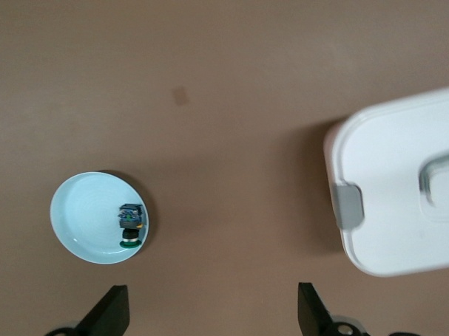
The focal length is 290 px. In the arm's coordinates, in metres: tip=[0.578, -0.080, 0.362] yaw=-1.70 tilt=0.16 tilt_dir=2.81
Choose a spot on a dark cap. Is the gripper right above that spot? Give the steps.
Dark cap: pixel (129, 224)
Where the gripper would land: (234, 164)
Error right in the image ≈ -0.192 m
Error up in the image ≈ -0.104 m
Image right, in the arm's axes = (cos(yaw), sin(yaw)) = (cos(-1.70), sin(-1.70)) = (-0.129, -0.992)
Image up, in the arm's axes = (-sin(yaw), cos(yaw)) = (0.992, -0.129)
Move = error right × image right + error up × image up = -0.192 × (-0.129, -0.992) + (-0.104) × (0.992, -0.129) = (-0.078, 0.204) m
New position = tip + move = (0.578, -0.080) + (-0.078, 0.204) = (0.500, 0.124) m
Distance to move = √((-0.078)² + 0.204²) = 0.218 m
Lined up (within 0.02 m)? 0.218 ≥ 0.02, so no
